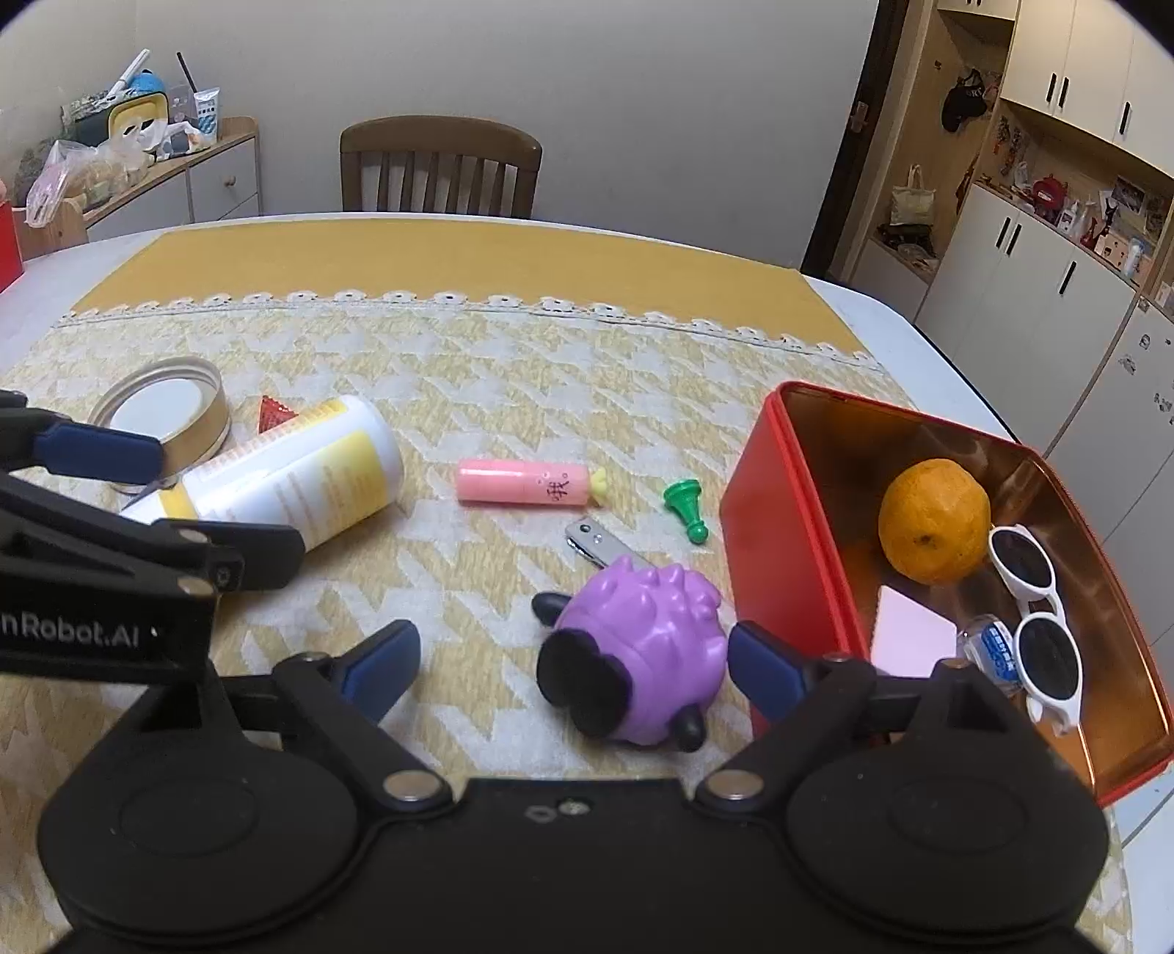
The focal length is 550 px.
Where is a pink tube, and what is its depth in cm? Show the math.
Position in the image: (525, 481)
Endpoints: (455, 480), (606, 488)
Span in pixels = √((606 - 455)² + (488 - 480)²) = 151 px
Actual span ≈ 6.0 cm
Distance from the camera = focal length · actual span / span in pixels = 550 · 6.0 / 151 = 21.9 cm
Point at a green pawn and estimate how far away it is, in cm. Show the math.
Position in the image: (687, 507)
Endpoints: (680, 480), (690, 541)
Span in pixels = √((690 - 680)² + (541 - 480)²) = 62 px
Actual span ≈ 2.5 cm
Distance from the camera = focal length · actual span / span in pixels = 550 · 2.5 / 62 = 22.2 cm
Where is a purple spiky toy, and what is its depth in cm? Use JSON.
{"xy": [639, 646], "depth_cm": 12.2}
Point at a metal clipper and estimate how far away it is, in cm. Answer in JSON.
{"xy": [599, 544], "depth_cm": 20.9}
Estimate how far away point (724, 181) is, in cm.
102.7
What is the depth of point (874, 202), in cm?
229.8
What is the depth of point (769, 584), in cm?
17.3
